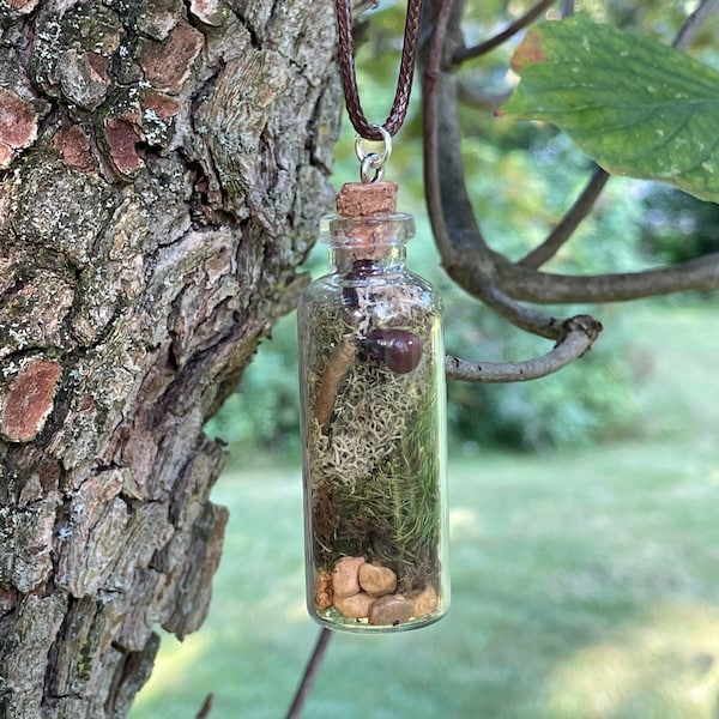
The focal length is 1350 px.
The z-distance from the camera to the tan pebble at (x=346, y=576) is 17.9 centimetres.
The camera is separated from the small twig at (x=531, y=367) by 18.6 centimetres.
Taking depth into account, the cork stopper at (x=367, y=199) and the small twig at (x=531, y=367) are 3.3 centimetres apart.
In camera coordinates, the cork stopper at (x=367, y=199) has a depth of 17.5 centimetres.
The straight-line distance between the glass neck of bottle at (x=367, y=243) and the tan pebble at (x=346, y=576) is 4.4 centimetres.
Seen from the camera, the glass neck of bottle at (x=367, y=243) lies at a depth of 17.9 centimetres.
